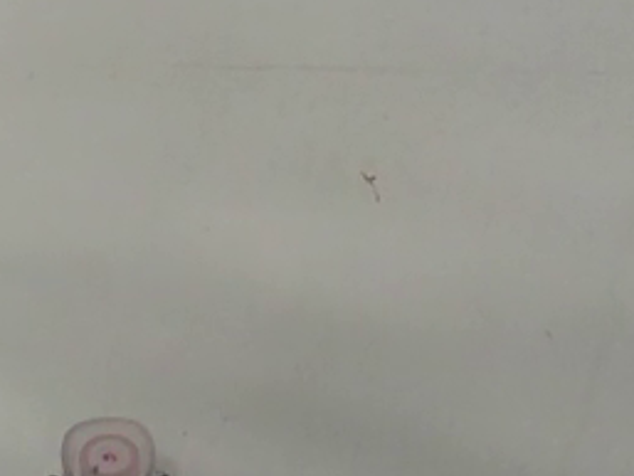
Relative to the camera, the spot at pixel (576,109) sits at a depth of 12 in.
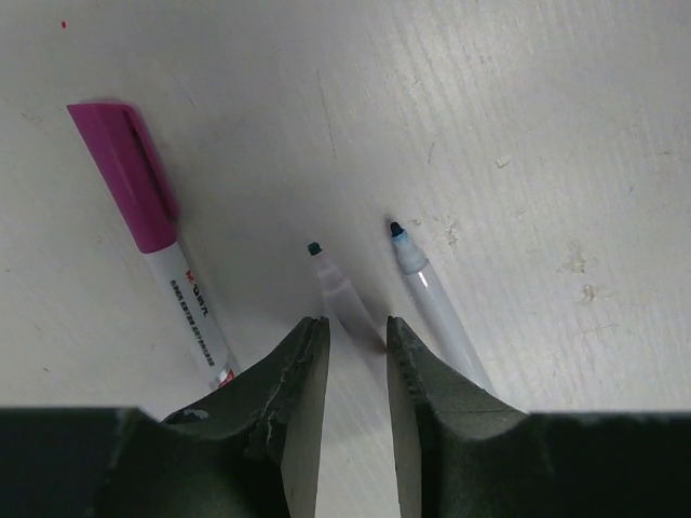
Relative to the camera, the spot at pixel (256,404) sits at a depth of 3 in.
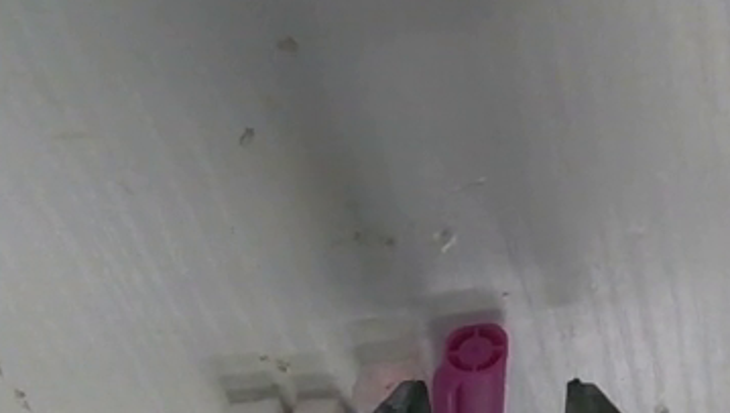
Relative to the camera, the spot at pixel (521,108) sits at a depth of 5 in.
